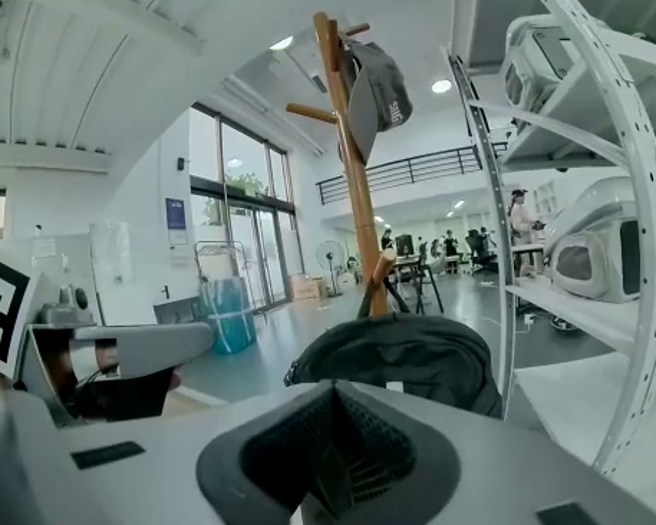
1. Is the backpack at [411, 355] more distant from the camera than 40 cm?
Nope
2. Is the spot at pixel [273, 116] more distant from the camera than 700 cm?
Nope
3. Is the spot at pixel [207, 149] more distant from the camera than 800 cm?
Nope
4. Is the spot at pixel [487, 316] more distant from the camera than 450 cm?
Nope
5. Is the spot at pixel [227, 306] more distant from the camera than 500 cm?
Nope
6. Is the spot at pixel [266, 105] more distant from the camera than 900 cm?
Nope
